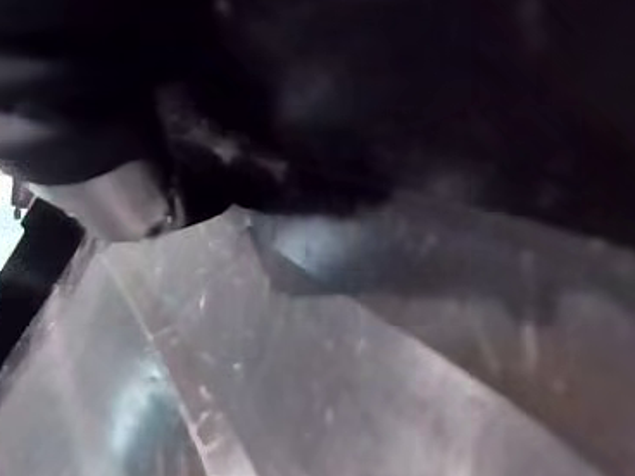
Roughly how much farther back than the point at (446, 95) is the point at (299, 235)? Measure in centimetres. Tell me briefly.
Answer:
Close to 2.7 cm.
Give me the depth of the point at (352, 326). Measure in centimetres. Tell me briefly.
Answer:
I'd estimate 8.6 cm.
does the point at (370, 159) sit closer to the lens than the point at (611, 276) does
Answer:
No.
